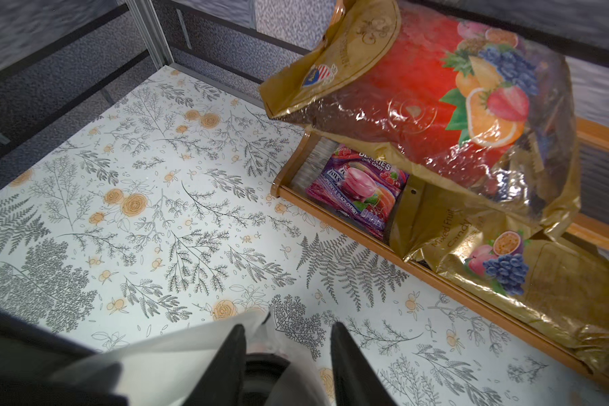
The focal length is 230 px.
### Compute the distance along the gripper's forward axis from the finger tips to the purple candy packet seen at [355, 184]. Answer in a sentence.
Depth-wise, along the approach, the purple candy packet seen at [355, 184] lies in front of the fingers by 26.5 cm.

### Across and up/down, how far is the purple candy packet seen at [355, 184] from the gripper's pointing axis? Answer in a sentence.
The in-plane displacement from the gripper axis to the purple candy packet seen at [355, 184] amounts to 10.3 cm right and 4.0 cm down.

